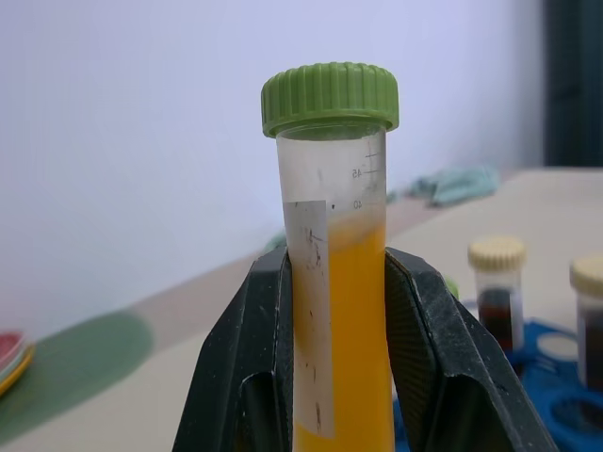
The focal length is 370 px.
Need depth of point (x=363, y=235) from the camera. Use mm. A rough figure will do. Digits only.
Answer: 83
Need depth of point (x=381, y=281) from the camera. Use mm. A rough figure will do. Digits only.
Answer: 87
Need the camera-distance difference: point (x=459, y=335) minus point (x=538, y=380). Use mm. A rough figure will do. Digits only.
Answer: -166
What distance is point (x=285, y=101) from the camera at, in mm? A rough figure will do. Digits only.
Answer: 78
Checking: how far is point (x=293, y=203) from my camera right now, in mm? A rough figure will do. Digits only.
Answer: 85
